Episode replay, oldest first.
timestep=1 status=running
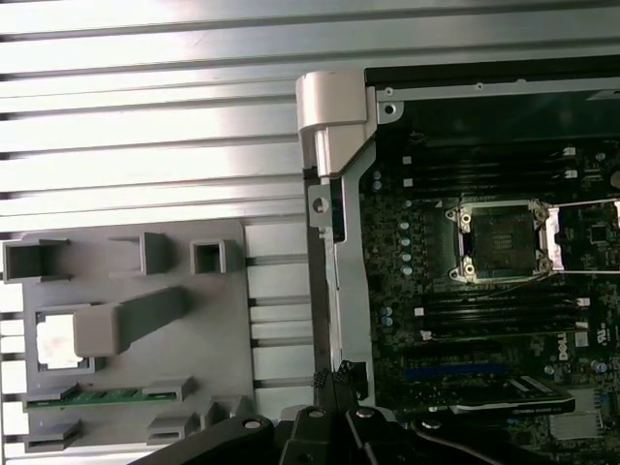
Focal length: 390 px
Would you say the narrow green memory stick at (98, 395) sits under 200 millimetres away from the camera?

No

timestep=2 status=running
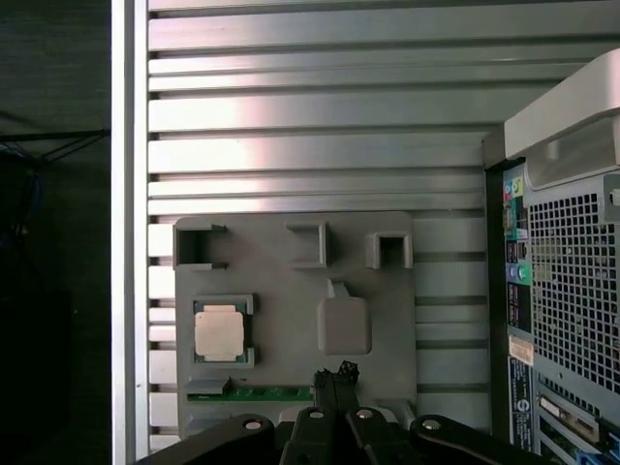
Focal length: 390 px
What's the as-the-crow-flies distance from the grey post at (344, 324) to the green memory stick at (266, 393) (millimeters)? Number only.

163

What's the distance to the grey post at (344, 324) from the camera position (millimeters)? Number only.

208

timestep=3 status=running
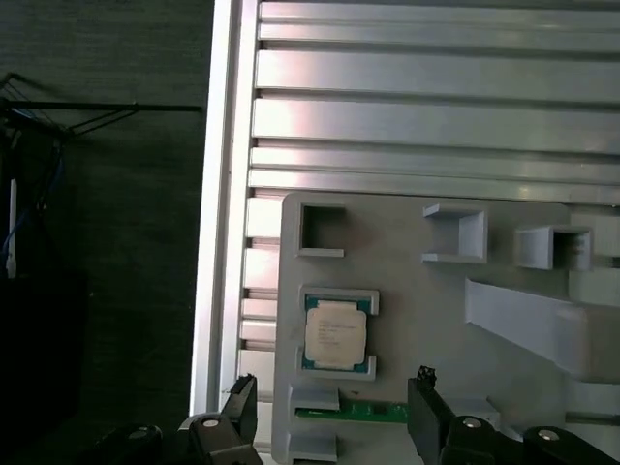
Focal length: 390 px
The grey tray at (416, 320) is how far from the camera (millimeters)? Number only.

289

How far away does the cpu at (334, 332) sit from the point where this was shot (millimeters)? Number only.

276

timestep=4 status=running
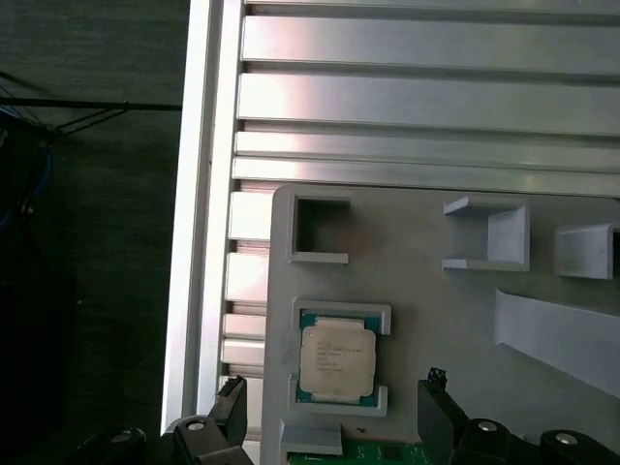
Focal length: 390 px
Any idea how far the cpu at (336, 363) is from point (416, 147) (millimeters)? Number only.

144

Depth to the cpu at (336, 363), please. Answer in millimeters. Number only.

222

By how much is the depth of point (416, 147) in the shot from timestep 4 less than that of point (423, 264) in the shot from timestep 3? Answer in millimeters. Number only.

42

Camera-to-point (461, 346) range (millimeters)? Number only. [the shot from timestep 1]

352

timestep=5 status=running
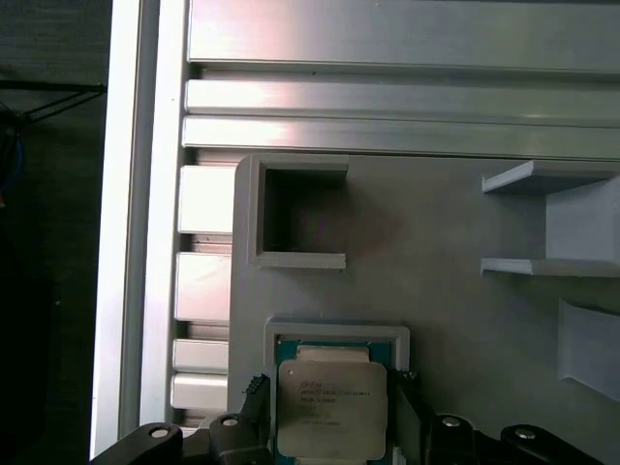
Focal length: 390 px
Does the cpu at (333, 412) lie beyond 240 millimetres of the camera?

No

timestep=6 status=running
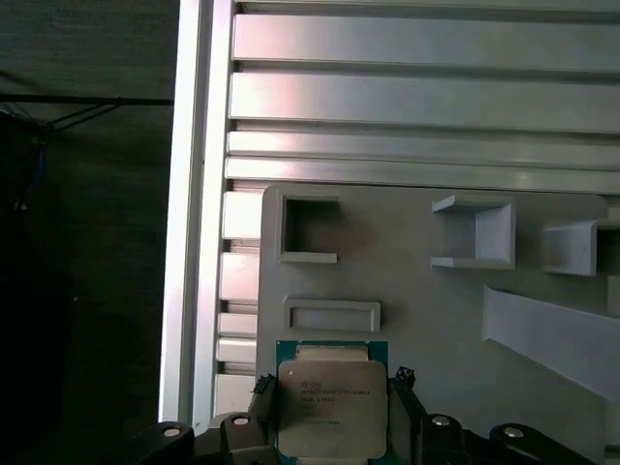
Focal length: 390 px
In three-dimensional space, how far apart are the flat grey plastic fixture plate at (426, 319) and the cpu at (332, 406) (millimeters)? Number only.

110

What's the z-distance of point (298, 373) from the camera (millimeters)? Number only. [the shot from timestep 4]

230

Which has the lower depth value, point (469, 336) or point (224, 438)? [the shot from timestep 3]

point (224, 438)

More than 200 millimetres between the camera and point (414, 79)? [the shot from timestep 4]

Yes

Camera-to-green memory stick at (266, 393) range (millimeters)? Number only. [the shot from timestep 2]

333

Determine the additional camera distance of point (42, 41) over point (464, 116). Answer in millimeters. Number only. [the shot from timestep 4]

917

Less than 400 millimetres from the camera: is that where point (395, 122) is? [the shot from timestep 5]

Yes

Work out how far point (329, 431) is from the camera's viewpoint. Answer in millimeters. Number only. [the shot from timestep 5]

148

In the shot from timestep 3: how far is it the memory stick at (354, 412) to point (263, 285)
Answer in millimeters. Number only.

113

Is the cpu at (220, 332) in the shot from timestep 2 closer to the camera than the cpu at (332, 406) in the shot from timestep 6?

No

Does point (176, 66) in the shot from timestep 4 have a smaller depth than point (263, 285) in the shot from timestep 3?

No

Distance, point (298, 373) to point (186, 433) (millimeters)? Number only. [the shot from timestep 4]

137

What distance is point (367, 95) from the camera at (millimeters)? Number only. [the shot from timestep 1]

210

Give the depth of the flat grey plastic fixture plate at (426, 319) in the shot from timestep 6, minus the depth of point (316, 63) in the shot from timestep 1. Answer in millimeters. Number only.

-140

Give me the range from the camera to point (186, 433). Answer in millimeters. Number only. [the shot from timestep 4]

99

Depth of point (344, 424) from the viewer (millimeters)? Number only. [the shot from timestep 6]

151

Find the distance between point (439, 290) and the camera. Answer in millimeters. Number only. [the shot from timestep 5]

165

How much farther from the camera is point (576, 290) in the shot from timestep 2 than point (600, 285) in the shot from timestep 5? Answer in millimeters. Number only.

75

